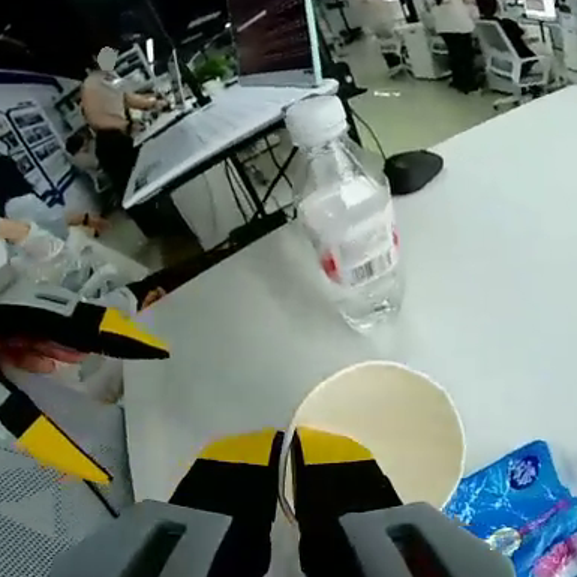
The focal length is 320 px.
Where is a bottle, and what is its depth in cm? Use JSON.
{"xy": [343, 201], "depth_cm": 16.4}
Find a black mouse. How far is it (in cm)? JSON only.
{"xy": [409, 171], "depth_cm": 34.5}
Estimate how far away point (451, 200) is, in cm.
32.1
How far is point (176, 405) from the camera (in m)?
0.264
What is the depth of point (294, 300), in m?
0.305
